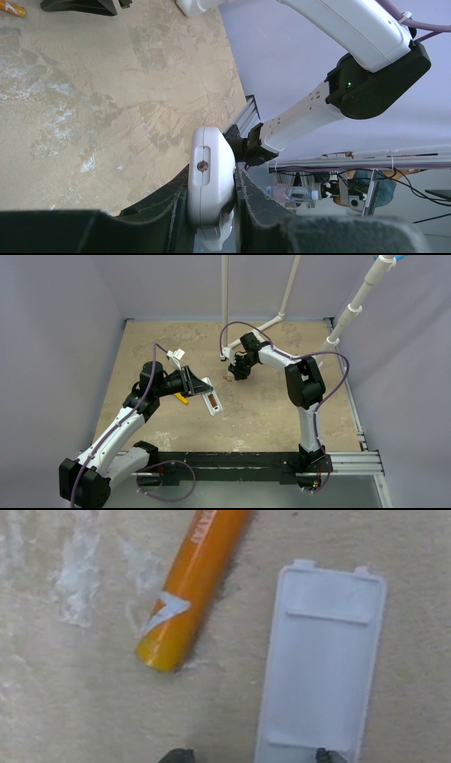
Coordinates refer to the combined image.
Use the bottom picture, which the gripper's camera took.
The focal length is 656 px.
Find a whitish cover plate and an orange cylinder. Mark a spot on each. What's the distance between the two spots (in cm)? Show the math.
Whitish cover plate: pixel (320, 688), depth ≈ 15.1 cm
Orange cylinder: pixel (196, 576), depth ≈ 13.8 cm
Offset in the image plane ≈ 3.7 cm
Depth offset = 15.1 - 13.8 = 1.3 cm
Straight-line distance = sqrt(offset in the image plane^2 + depth offset^2) = sqrt(3.7^2 + 1.3^2) = 3.9 cm
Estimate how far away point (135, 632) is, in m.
0.149
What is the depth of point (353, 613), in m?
0.147
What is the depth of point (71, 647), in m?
0.150
